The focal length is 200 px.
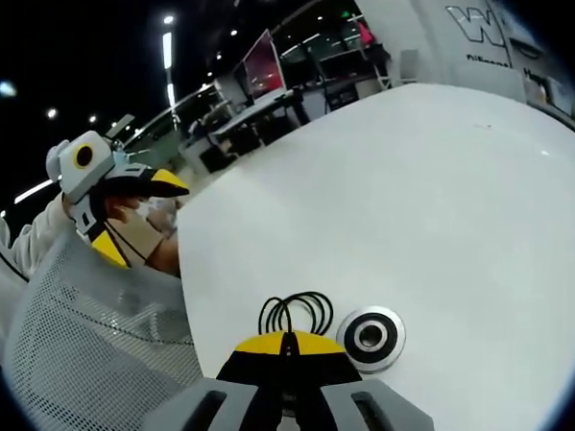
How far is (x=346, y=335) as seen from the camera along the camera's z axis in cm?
10.0

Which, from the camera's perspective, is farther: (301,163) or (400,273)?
(301,163)

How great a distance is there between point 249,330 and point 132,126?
490.5cm

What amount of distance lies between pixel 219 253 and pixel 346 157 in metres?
0.239

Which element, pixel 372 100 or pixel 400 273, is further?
pixel 372 100

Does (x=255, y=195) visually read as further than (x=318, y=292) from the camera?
Yes

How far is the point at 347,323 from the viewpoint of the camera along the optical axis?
0.346 feet

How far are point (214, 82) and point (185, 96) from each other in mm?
656

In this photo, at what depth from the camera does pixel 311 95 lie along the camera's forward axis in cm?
175.5

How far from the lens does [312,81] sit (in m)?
2.188

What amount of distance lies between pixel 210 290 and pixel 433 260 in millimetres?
218

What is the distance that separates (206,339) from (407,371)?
166mm

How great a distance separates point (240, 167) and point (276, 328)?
16.68 inches

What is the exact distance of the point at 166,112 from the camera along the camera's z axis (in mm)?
3297

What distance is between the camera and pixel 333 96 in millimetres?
1787

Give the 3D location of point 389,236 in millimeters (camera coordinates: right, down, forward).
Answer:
(90, 18, 164)

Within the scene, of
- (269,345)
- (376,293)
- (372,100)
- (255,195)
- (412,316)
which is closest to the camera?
(269,345)

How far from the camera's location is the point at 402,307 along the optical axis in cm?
11.2

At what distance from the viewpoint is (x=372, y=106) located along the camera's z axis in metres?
0.526

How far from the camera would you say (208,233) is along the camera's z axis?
0.297 meters

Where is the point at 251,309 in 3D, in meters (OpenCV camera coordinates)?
(-0.031, 0.082, 0.163)

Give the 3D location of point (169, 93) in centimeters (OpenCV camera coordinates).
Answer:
(-241.7, -256.8, 312.1)

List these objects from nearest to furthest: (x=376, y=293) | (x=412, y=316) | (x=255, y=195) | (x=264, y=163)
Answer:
(x=412, y=316) < (x=376, y=293) < (x=255, y=195) < (x=264, y=163)
